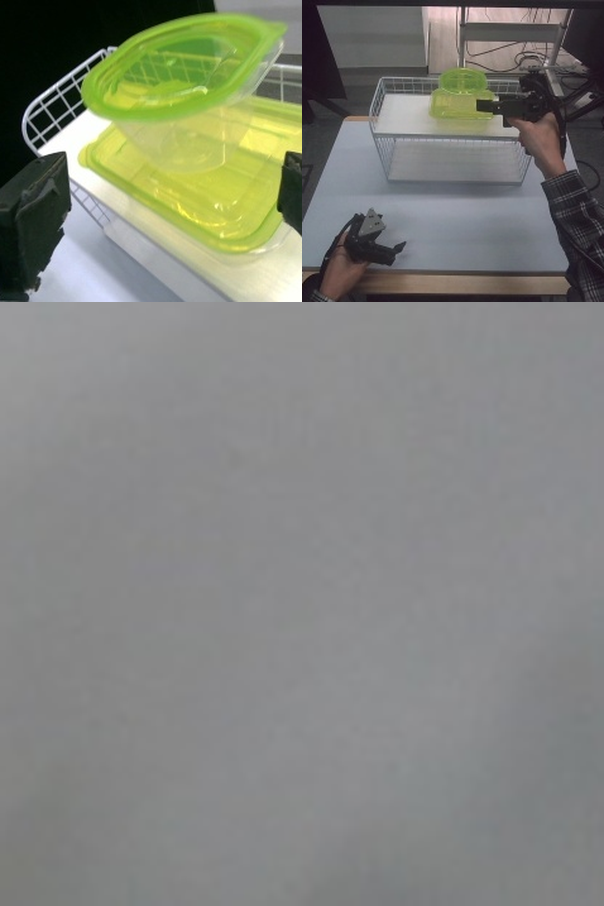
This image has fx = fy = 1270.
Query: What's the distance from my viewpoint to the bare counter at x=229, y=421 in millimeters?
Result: 158 millimetres
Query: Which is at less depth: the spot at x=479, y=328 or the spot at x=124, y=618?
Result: the spot at x=124, y=618
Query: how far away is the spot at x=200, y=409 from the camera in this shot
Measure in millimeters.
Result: 159 millimetres
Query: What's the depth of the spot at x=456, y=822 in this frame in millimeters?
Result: 133 millimetres
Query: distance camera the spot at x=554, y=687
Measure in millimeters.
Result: 141 millimetres
